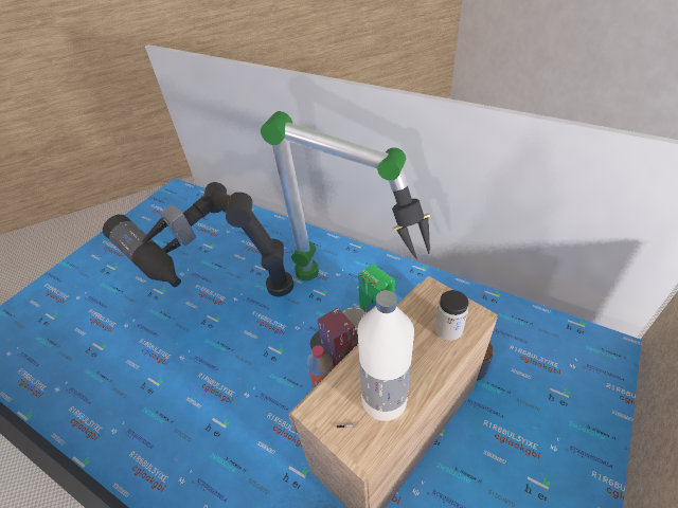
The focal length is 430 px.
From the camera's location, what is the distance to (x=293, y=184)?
123.5 centimetres

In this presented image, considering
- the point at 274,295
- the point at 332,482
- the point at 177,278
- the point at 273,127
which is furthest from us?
the point at 274,295

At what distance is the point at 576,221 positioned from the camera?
1230 mm

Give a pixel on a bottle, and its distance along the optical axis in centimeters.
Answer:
(385,358), 64.4 centimeters

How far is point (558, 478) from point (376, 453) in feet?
1.78

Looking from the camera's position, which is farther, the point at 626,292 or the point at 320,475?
the point at 626,292

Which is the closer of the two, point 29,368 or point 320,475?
point 320,475

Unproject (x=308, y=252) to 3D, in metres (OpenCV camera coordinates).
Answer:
(-0.101, -0.005, 1.428)

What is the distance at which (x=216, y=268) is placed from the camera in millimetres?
1570

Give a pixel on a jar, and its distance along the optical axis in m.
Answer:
(451, 314), 0.854 m

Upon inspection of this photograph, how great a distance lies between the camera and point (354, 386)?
0.85m

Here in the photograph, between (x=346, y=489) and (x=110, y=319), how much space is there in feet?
3.29

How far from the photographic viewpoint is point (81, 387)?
125.8 centimetres

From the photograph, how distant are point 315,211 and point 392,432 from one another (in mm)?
1158

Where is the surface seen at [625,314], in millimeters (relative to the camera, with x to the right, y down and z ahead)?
(907, 193, 1350)

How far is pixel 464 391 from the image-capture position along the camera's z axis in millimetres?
1077

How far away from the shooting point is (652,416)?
98.1 cm

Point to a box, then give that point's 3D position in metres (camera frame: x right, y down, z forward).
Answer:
(336, 333), at (-0.007, 0.204, 1.087)

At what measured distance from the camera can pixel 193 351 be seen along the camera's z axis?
1321 millimetres

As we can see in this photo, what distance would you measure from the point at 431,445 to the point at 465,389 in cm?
16.3
